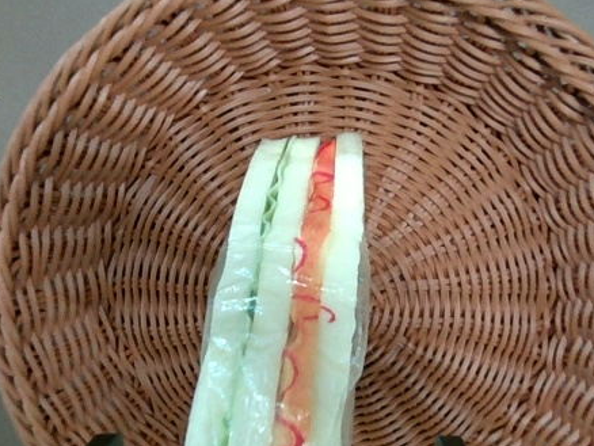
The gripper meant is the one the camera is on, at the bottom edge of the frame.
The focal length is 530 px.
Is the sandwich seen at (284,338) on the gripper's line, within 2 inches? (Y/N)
Y
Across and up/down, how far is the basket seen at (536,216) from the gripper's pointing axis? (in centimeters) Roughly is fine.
right by 11 centimeters and up by 7 centimeters
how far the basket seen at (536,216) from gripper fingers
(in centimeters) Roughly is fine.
16 centimeters
